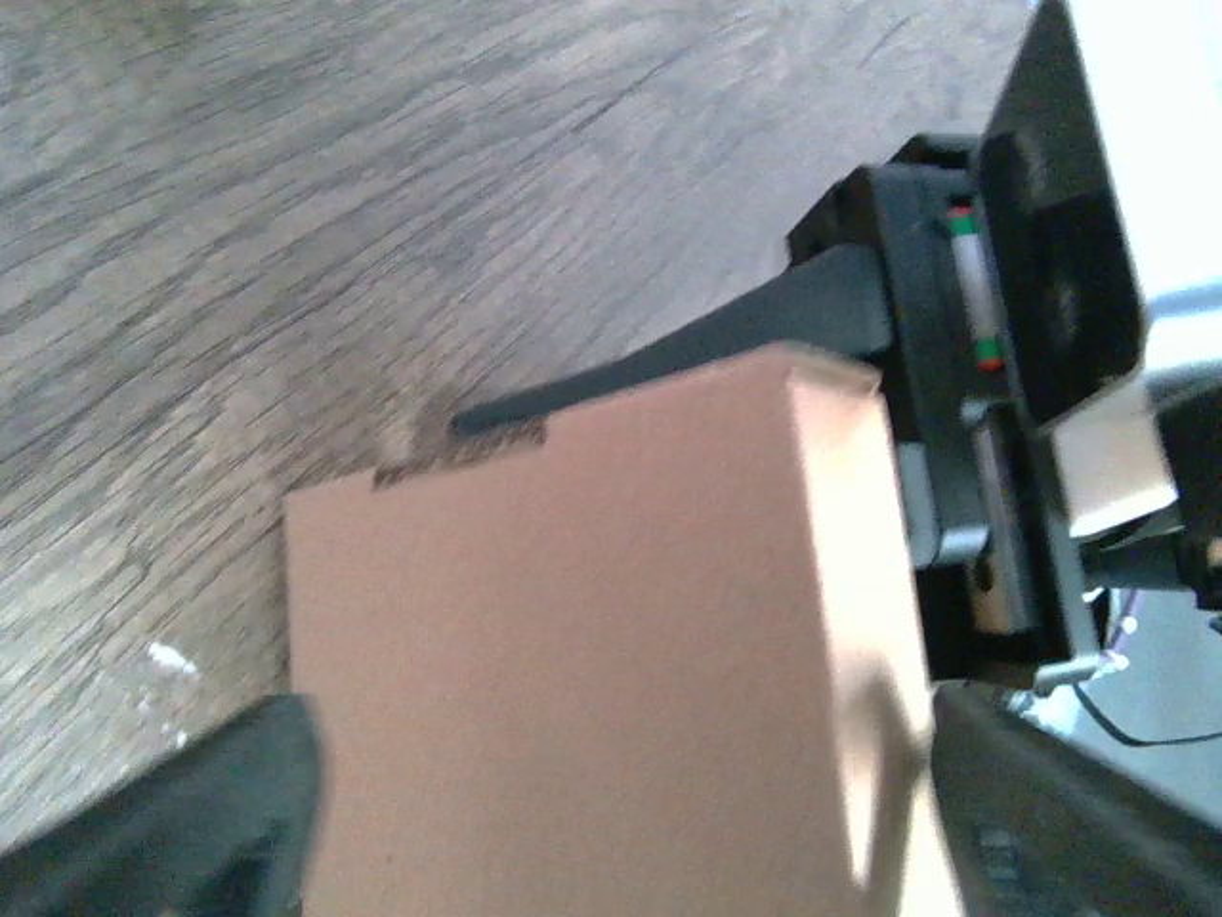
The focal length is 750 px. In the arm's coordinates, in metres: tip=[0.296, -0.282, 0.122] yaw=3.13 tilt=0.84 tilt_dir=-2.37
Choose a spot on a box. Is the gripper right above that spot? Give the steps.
Box: at (608, 658)
Going straight down, the gripper lands at: (565, 720)
Gap right in the picture ≈ 0.004 m
Gap up in the picture ≈ 0.009 m
Picture right, in the arm's axes = (cos(yaw), sin(yaw)) = (cos(3.13), sin(3.13)) = (-1.000, 0.012)
Picture up, in the arm's axes = (-sin(yaw), cos(yaw)) = (-0.012, -1.000)
Move = gap right * picture right + gap up * picture up = 0.004 * (-1.000, 0.012) + 0.009 * (-0.012, -1.000) = (-0.004, -0.009) m
New position = tip + move = (0.296, -0.282) + (-0.004, -0.009) = (0.292, -0.291) m
Length of the move = sqrt((-0.004)^2 + (-0.009)^2) = 0.010 m
Lined up (within 0.02 m)? 0.010 < 0.02, so yes
